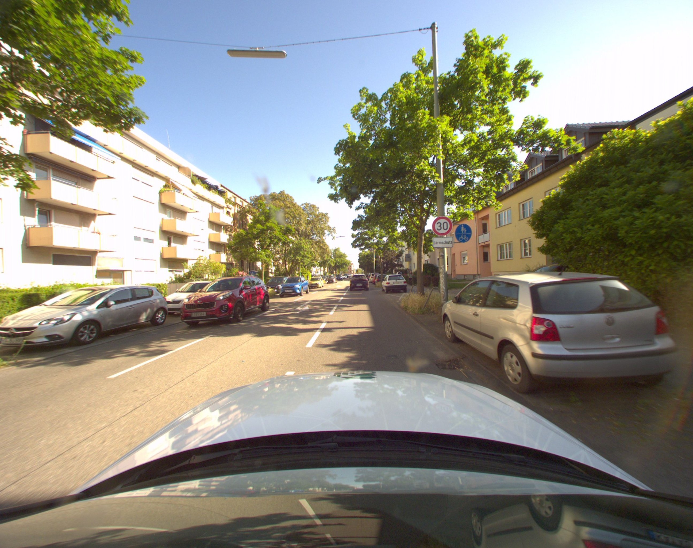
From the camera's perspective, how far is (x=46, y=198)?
51.1 feet

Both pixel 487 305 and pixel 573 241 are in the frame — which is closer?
pixel 487 305

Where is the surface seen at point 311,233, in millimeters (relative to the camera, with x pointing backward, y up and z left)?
(-41462, 6120, 6306)

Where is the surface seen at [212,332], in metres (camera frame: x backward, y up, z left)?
(-7.20, -1.65, 3.86)

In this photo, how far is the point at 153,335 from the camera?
738 centimetres

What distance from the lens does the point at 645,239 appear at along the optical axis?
4.89 meters

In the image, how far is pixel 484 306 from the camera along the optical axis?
410 centimetres

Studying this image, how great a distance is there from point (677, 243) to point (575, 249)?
253 cm

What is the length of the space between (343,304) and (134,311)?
7989 mm

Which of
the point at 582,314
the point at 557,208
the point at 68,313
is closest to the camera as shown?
the point at 582,314

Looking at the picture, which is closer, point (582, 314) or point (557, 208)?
point (582, 314)

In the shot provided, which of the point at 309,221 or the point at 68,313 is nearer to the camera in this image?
the point at 68,313

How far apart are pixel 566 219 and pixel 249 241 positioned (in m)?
17.9

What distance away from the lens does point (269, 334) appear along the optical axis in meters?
6.63

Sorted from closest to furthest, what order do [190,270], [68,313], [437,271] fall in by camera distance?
[68,313]
[190,270]
[437,271]

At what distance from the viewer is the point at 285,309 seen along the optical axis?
11468mm

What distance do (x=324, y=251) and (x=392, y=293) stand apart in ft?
104

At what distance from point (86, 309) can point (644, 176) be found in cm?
1370

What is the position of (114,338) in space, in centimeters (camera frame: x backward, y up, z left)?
(-729, -184, 665)

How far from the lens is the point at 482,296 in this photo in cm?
419

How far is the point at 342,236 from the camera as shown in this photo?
43833 millimetres

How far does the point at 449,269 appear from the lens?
38586mm

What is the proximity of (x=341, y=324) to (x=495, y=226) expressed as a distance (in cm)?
2331
